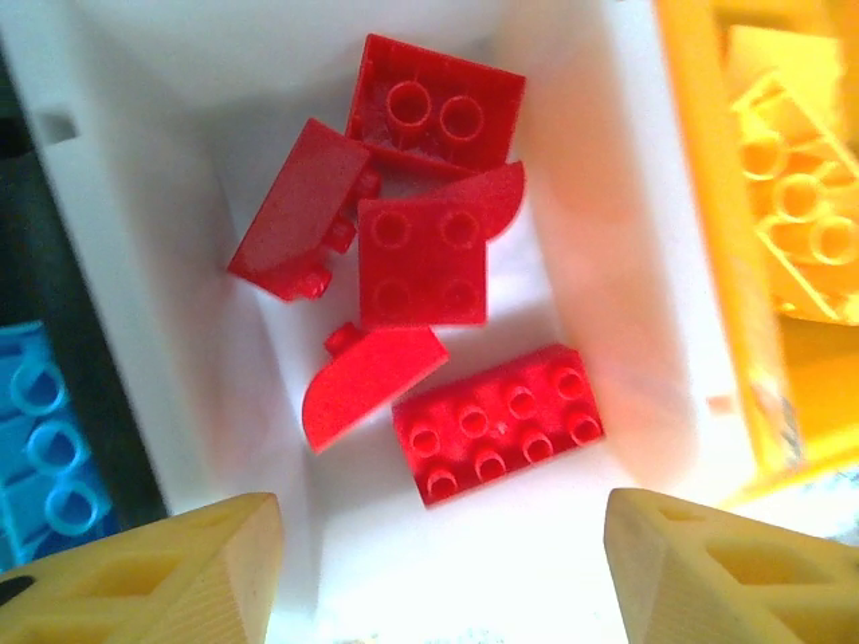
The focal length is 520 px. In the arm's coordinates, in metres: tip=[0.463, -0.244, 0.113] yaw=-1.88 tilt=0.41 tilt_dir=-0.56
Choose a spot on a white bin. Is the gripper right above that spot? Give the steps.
White bin: at (576, 270)
Where the gripper would land: (417, 422)
Gap right in the picture ≈ 0.048 m
Gap up in the picture ≈ 0.047 m
Picture right, in the arm's axes = (cos(yaw), sin(yaw)) = (cos(-1.88), sin(-1.88)) = (-0.304, -0.953)
Picture up, in the arm's axes = (-sin(yaw), cos(yaw)) = (0.953, -0.304)
Move = gap right * picture right + gap up * picture up = 0.048 * (-0.304, -0.953) + 0.047 * (0.953, -0.304) = (0.030, -0.060) m
Goal = tip + move = (0.463, -0.244) + (0.030, -0.060) = (0.493, -0.304) m
Length of the move = sqrt(0.030^2 + (-0.060)^2) = 0.067 m
Lined up (within 0.02 m)? 0.067 >= 0.02, so no
